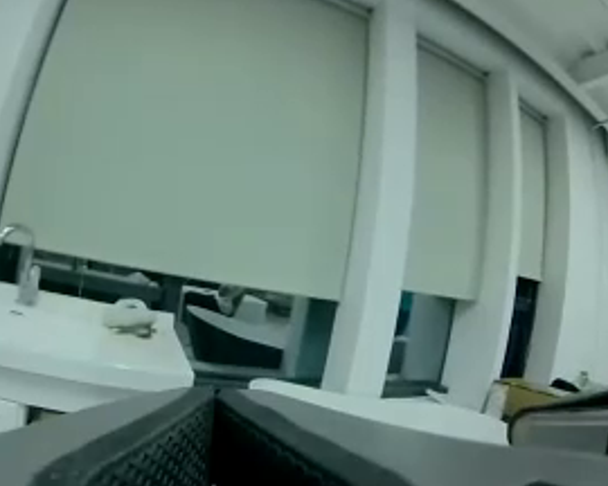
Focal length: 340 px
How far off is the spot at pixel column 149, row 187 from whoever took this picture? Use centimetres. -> 122.5 cm
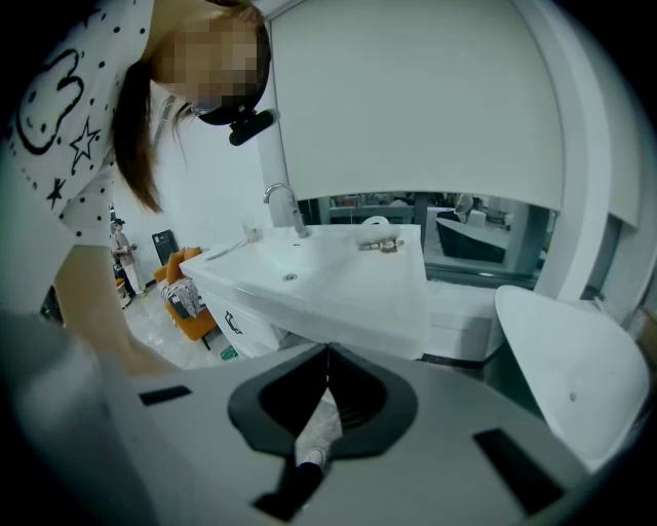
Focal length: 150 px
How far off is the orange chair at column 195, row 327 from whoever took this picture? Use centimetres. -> 89.7 cm
